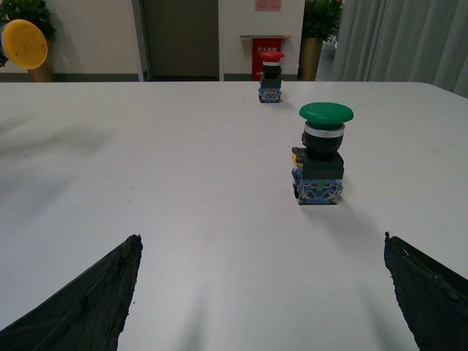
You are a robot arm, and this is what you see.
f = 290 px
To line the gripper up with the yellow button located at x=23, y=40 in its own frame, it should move 20.0 cm left and 4.7 cm up.
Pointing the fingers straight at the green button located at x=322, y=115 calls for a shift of 5.4 cm right and 0.6 cm up.
